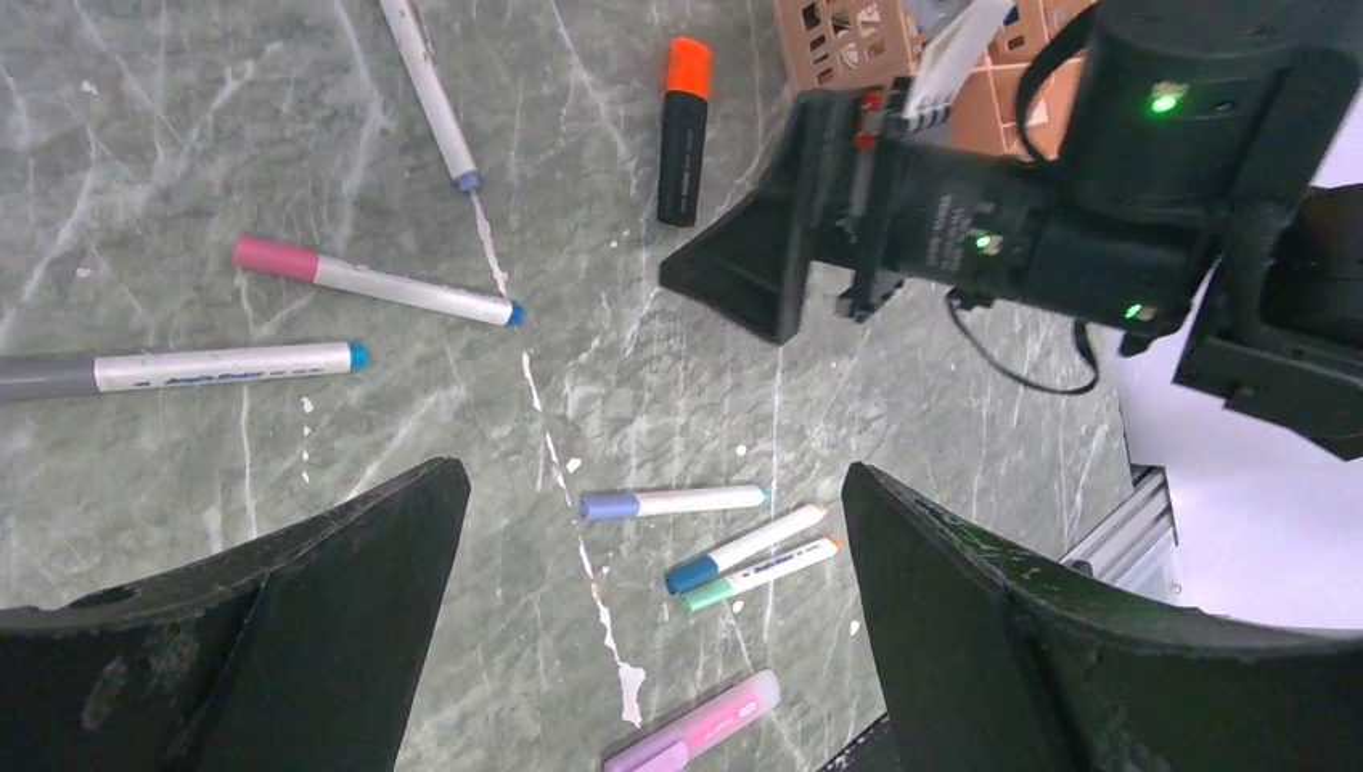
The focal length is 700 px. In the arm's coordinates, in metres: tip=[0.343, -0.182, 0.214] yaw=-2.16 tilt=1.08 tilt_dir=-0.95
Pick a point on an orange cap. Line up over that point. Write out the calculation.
Orange cap: pixel (688, 63)
Where the gripper would land: (416, 456)
Gap right in the image ≈ 0.133 m
Gap up in the image ≈ 0.224 m
Image right, in the arm's axes = (cos(yaw), sin(yaw)) = (cos(-2.16), sin(-2.16)) = (-0.556, -0.831)
Image up, in the arm's axes = (-sin(yaw), cos(yaw)) = (0.831, -0.556)
Move = gap right × image right + gap up × image up = 0.133 × (-0.556, -0.831) + 0.224 × (0.831, -0.556) = (0.112, -0.235) m
Goal = tip + move = (0.343, -0.182) + (0.112, -0.235) = (0.455, -0.417) m
Length of the move = √(0.112² + (-0.235)²) = 0.260 m
Lined up before moving (within 0.02 m)? 0.260 ≥ 0.02, so no
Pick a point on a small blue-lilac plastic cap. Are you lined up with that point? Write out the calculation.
Small blue-lilac plastic cap: pixel (603, 505)
Where the gripper would land: (416, 456)
Gap right in the image ≈ 0.094 m
Gap up in the image ≈ -0.025 m
Image right, in the arm's axes = (cos(yaw), sin(yaw)) = (cos(-2.16), sin(-2.16)) = (-0.556, -0.831)
Image up, in the arm's axes = (-sin(yaw), cos(yaw)) = (0.831, -0.556)
Move = gap right × image right + gap up × image up = 0.094 × (-0.556, -0.831) + (-0.025) × (0.831, -0.556) = (-0.073, -0.064) m
Goal = tip + move = (0.343, -0.182) + (-0.073, -0.064) = (0.270, -0.246) m
Length of the move = √((-0.073)² + (-0.064)²) = 0.097 m
Lined up (within 0.02 m)? 0.097 ≥ 0.02, so no
